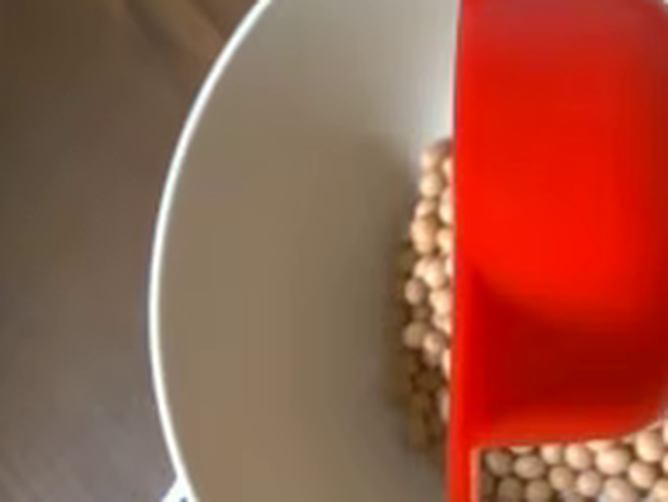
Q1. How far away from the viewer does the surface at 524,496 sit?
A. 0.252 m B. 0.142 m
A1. A

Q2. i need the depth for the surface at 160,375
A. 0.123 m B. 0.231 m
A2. B

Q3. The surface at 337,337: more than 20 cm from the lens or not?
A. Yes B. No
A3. A

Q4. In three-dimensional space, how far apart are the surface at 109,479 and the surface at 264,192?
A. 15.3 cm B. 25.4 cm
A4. A

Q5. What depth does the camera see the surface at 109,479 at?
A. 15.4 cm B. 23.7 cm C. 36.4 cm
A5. C

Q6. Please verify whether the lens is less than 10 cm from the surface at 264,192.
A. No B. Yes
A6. A

